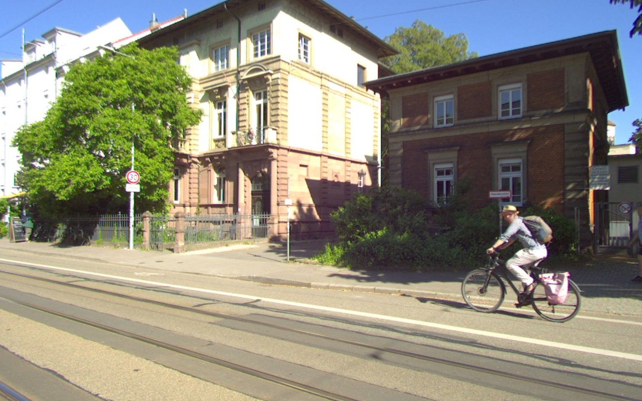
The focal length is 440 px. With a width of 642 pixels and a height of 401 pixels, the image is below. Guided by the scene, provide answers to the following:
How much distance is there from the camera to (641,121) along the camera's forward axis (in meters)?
59.6

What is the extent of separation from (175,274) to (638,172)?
89.9 ft

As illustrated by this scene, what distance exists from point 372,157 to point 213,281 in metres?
19.9

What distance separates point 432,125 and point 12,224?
79.9ft

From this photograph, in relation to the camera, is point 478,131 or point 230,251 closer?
point 478,131

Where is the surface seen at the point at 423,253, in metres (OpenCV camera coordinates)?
(2.85, 1.44, 12.24)

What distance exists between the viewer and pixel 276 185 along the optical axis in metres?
22.6

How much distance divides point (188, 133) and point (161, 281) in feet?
54.4

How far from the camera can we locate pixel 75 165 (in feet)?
62.6

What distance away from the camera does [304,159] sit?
80.3 ft

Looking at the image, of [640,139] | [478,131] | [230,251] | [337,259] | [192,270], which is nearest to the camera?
[337,259]

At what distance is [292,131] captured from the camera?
23.7m

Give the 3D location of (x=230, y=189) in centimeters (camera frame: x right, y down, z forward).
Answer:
(-516, -60, 2501)

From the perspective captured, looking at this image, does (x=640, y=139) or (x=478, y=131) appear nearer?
(x=478, y=131)

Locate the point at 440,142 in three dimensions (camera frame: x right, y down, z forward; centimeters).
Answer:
(496, -233, 1836)

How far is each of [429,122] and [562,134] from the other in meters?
5.04

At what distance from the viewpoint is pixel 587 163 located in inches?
600

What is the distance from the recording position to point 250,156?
23572 mm

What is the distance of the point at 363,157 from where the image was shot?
29557 millimetres

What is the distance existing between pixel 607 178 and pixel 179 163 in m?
21.3

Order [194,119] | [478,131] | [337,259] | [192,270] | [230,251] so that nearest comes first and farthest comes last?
[337,259] → [192,270] → [478,131] → [230,251] → [194,119]

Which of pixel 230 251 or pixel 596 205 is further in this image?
pixel 230 251

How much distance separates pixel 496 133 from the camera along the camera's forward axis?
1706cm
